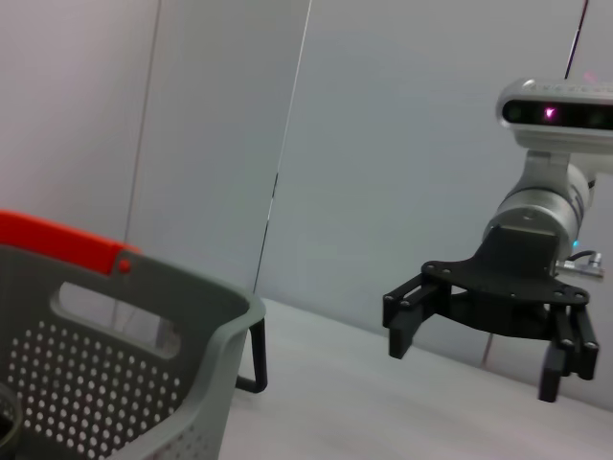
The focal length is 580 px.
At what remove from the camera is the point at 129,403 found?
40.9cm

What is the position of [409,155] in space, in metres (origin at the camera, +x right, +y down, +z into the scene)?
(0.165, -0.117, 0.883)

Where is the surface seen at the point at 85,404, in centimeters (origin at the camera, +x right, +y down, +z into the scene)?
(-15.4, 12.4, 42.4)

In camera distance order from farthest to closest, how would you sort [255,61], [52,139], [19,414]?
[255,61]
[52,139]
[19,414]

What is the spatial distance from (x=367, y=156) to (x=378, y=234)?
122 mm

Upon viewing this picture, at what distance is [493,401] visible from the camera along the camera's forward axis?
2.498ft

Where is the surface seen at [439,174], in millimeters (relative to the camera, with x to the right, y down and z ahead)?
(207, -87, 871)

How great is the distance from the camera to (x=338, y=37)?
2.953 feet

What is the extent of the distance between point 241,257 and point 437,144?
0.344 metres

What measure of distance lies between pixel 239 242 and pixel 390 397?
33.5cm

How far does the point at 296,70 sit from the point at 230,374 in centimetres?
68.9

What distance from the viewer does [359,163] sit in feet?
2.984

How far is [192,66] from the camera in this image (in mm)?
657

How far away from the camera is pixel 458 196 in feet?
2.838

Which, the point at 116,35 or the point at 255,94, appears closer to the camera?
the point at 116,35

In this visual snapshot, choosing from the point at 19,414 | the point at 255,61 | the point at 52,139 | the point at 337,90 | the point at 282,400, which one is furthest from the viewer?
the point at 337,90

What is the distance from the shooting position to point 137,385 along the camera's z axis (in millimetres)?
406

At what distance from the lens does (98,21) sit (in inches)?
20.02

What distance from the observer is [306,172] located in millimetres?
940

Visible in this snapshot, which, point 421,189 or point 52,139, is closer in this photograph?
point 52,139

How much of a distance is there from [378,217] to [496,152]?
0.194 m

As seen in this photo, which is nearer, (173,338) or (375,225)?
(173,338)

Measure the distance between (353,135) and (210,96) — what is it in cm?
27.7
